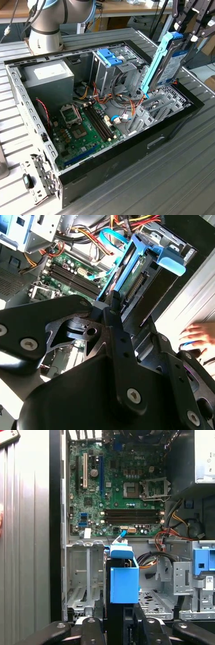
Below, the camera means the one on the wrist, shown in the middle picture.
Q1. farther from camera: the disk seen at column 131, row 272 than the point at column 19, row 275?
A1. no

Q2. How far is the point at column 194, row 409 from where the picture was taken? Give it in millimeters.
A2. It's roughly 72 mm from the lens.

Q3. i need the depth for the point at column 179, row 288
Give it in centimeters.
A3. The camera is 28.4 cm from the point at column 179, row 288.

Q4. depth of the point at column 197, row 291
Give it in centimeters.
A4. Roughly 46.7 cm from the viewpoint.

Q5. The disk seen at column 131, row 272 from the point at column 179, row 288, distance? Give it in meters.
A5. My estimate is 0.164 m.

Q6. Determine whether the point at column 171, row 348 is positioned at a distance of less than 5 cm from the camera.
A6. no

